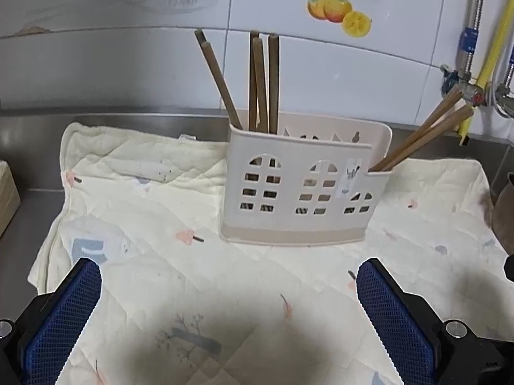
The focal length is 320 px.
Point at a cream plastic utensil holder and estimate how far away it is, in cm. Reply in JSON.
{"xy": [304, 186], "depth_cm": 32.8}
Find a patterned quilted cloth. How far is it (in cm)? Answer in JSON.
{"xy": [215, 354], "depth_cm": 24.3}
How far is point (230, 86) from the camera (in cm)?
41.2
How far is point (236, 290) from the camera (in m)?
0.31
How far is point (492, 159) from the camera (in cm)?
50.8
